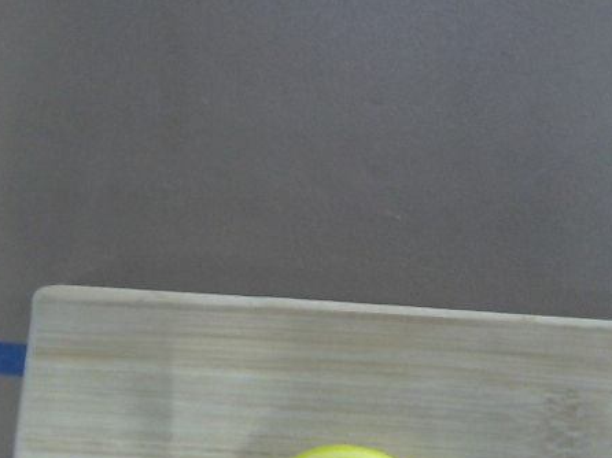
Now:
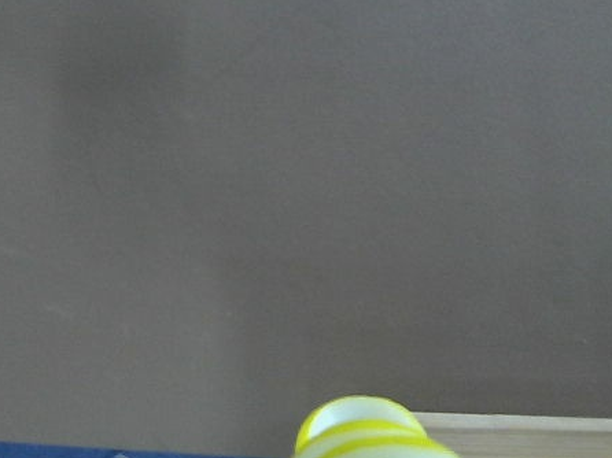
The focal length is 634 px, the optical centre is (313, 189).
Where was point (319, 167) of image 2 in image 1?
[91, 0]
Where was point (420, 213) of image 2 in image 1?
[208, 59]
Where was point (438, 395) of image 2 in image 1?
[208, 274]
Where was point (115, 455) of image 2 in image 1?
out of view
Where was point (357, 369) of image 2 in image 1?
[113, 240]
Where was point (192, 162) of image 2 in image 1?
out of view
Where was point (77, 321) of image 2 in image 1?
out of view
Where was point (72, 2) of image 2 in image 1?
out of view
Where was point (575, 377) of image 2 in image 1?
[373, 260]
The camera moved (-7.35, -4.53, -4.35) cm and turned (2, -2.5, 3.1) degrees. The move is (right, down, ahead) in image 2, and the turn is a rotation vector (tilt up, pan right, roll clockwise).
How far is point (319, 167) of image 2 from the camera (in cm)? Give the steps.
In image 1: (91, 0)
Lens distortion: small
Corrected for the turn = (91, 0) rotated by (-2, 2.5, -3.1) degrees = (114, 38)
Shift in x = 114 - 319 = -205 px
Pixels from centre = 114 - 313 = -199 px
Depth = (focal length * move right - pixels from centre * move ahead) / shift = (634 * (-7.35) - (-199) * (-4.35)) / (-205) = (-4659.9 - 865.65) / (-205) = -5525.55 / (-205) = 27.0 cm
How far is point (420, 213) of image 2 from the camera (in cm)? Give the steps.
In image 1: (208, 59)
Lens distortion: small
Corrected for the turn = (208, 59) rotated by (-2, 2.5, -3.1) degrees = (231, 88)
Shift in x = 231 - 420 = -189 px
Pixels from centre = 231 - 313 = -82 px
Depth = (focal length * move right - pixels from centre * move ahead) / shift = (634 * (-7.35) - (-82) * (-4.35)) / (-189) = (-4659.9 - 356.7) / (-189) = -5016.6 / (-189) = 26.5 cm
